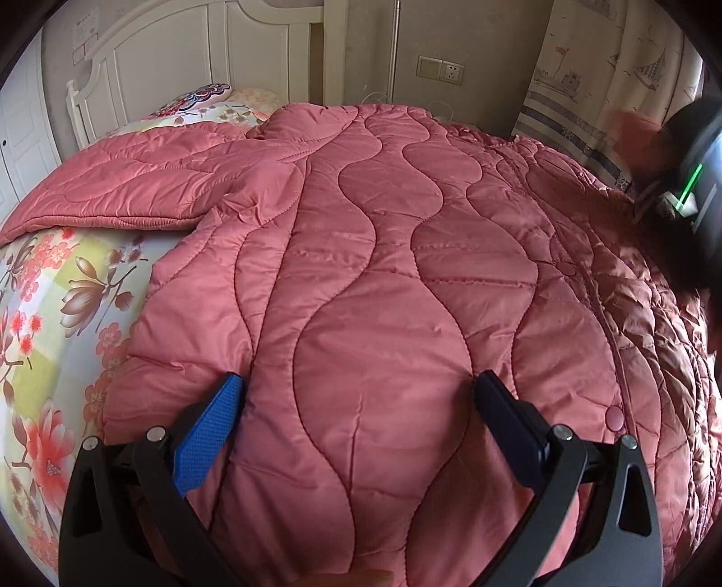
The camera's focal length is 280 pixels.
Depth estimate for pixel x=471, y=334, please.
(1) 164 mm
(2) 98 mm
2

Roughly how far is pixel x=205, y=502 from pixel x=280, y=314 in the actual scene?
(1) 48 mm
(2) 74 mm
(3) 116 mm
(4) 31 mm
2

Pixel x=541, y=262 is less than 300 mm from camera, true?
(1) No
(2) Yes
2

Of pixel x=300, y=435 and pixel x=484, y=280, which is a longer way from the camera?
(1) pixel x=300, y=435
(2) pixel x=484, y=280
2

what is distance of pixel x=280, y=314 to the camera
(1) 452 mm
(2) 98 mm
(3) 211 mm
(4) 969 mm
2

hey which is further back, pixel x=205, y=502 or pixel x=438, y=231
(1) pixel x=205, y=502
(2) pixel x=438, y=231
2

